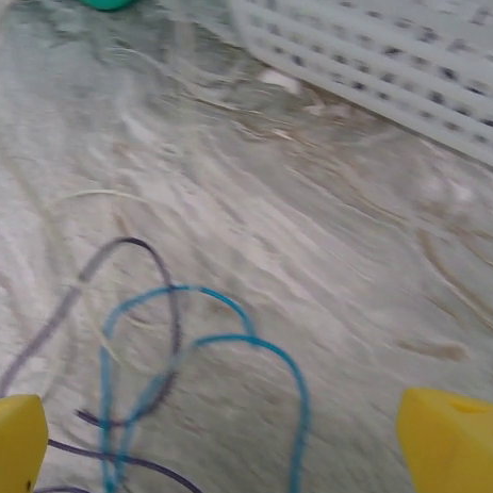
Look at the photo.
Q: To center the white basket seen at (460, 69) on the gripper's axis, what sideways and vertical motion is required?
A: right by 3.2 in / up by 2.7 in
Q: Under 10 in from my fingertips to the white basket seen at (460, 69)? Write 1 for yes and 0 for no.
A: 1
